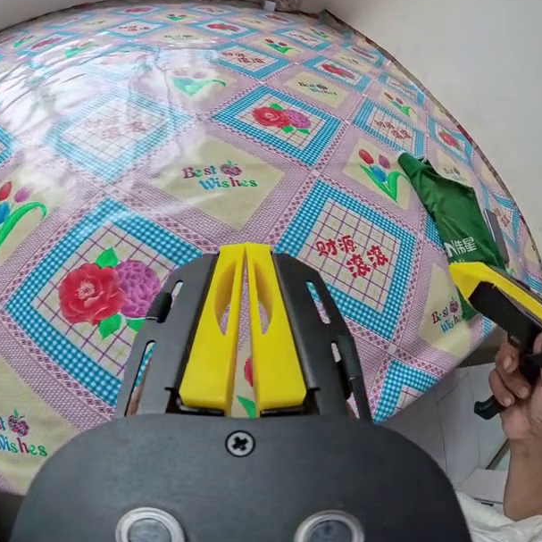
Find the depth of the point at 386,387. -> Seen from the camera, the point at 386,387 lies at a depth of 391 millimetres.
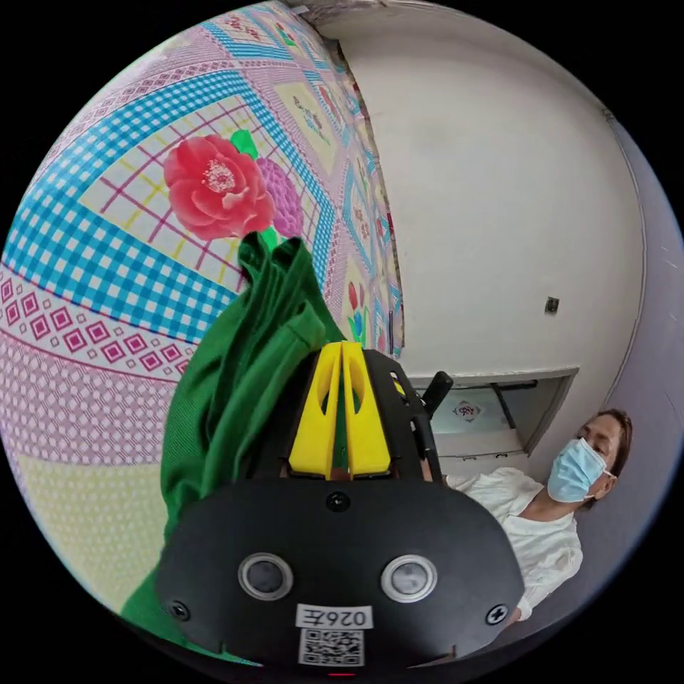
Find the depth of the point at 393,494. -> Seen from the camera, the point at 393,494 lies at a depth of 47 millimetres.
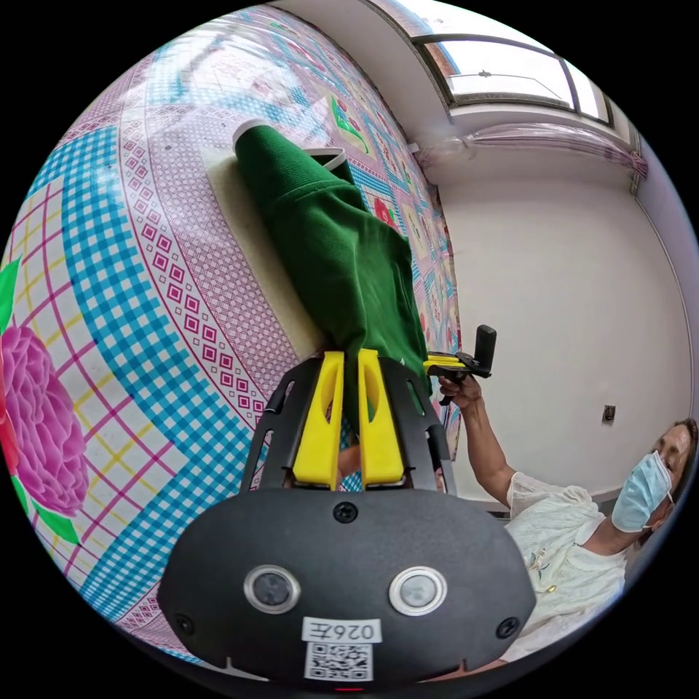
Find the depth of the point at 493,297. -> Seen from the camera, the point at 493,297 lies at a depth of 1106 millimetres.
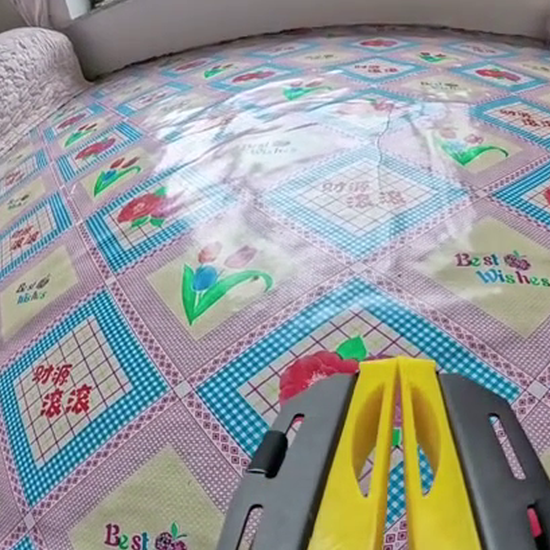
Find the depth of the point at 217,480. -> Seen from the camera, the point at 217,480 lies at a depth of 368 millimetres.
